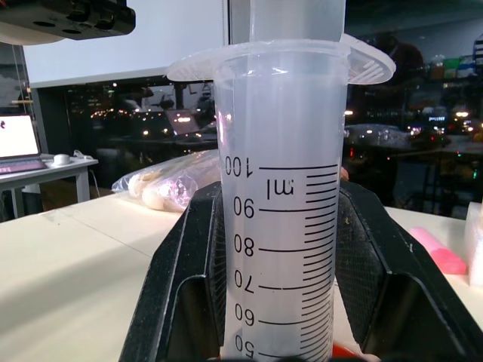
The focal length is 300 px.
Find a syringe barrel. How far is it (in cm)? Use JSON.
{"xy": [277, 19], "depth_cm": 6.8}
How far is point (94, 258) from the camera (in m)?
0.417
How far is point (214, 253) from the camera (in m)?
0.065
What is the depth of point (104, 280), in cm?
35.9
